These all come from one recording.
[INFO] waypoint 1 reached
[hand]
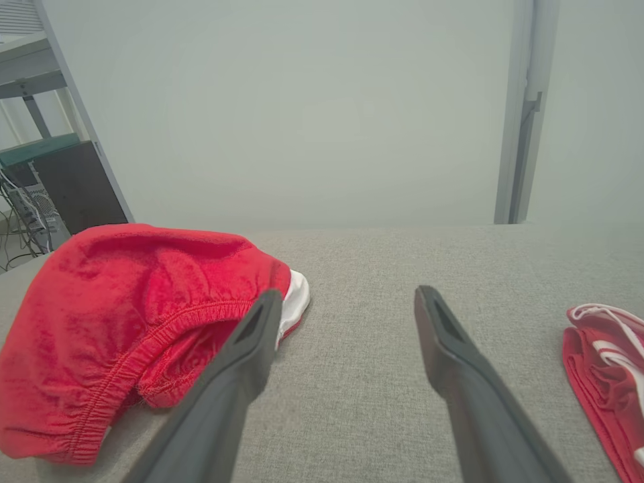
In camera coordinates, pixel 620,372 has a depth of 0.181 meters.
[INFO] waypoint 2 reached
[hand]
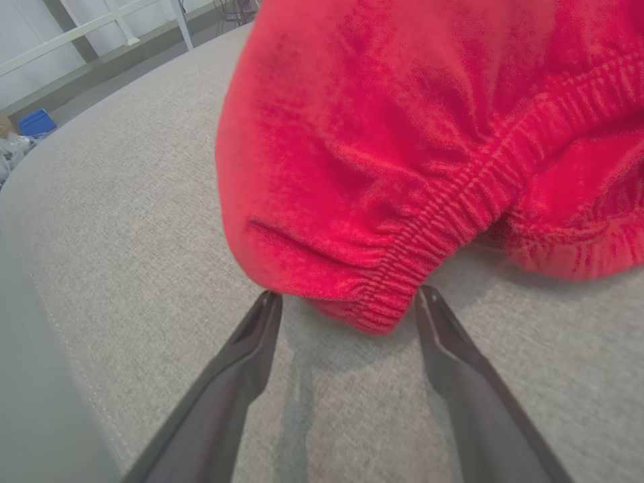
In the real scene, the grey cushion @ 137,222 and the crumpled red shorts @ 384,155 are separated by 0.177 meters, point to point.
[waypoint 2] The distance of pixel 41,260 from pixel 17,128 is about 1.666 meters.
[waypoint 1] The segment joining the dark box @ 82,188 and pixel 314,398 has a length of 1.364 meters.
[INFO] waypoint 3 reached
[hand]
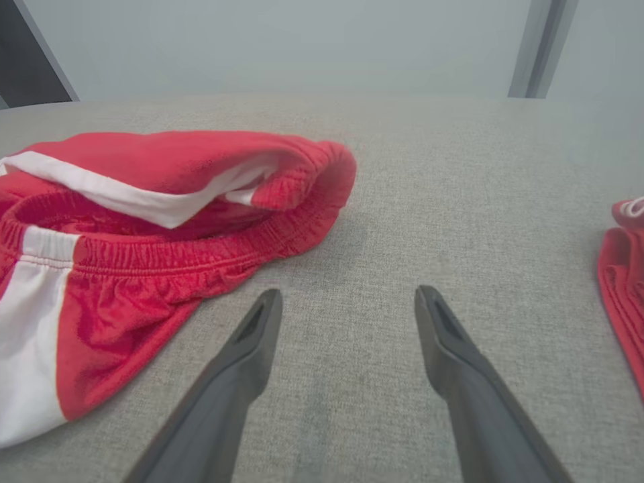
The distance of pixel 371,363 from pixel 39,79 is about 1.419 meters.
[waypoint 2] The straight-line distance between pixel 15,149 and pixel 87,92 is 0.484 meters.
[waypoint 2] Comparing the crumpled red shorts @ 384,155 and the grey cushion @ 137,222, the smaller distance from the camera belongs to the crumpled red shorts.
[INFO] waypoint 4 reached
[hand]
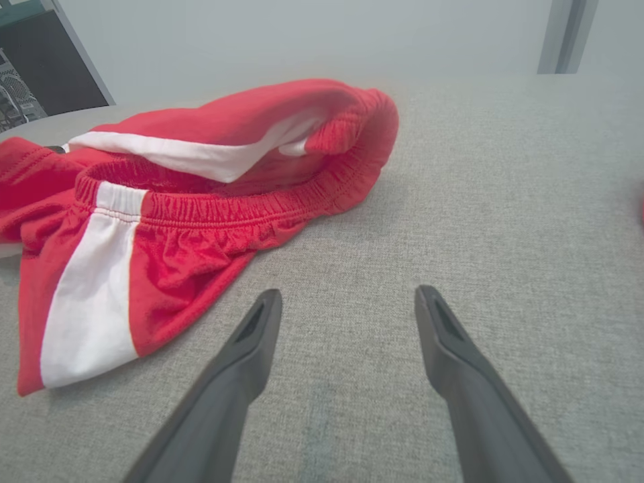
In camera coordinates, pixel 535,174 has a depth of 0.196 meters.
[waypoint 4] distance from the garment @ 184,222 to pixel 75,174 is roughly 0.080 meters
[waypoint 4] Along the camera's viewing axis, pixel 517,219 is 0.173 meters out.
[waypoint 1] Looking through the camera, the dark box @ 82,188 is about 1.243 meters away.
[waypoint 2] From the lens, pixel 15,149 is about 1.258 meters away.
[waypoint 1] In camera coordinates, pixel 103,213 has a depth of 1.308 meters.
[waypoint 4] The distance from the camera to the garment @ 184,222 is 0.173 meters.
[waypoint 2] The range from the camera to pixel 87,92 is 1.582 meters.
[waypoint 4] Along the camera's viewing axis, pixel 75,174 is 0.195 meters out.
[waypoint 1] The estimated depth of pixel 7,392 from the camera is 0.196 meters.
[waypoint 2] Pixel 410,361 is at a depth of 0.105 meters.
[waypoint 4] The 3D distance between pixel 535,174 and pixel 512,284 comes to 0.090 meters.
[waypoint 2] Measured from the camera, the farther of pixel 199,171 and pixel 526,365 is pixel 199,171.
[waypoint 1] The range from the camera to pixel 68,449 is 0.199 meters.
